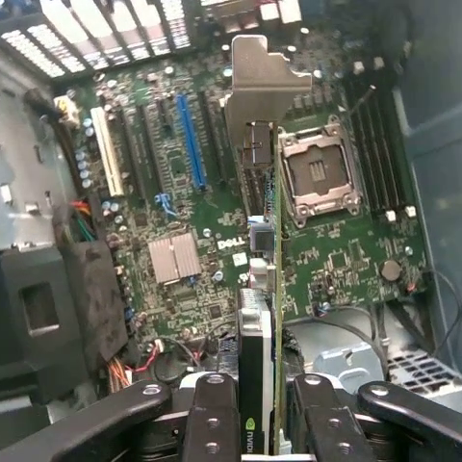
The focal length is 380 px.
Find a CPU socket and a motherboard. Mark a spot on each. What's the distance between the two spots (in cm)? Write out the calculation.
CPU socket: pixel (315, 154), depth ≈ 37.5 cm
Motherboard: pixel (180, 199), depth ≈ 37.7 cm
Gap in the image plane ≈ 14.1 cm
Depth gap = 37.7 - 37.5 = 0.2 cm
Total distance = √(gap in the image plane² + depth gap²) = √(14.1² + 0.2²) = 14.1 cm
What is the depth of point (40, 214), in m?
0.296
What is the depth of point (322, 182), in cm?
37.6
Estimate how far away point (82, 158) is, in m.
0.366
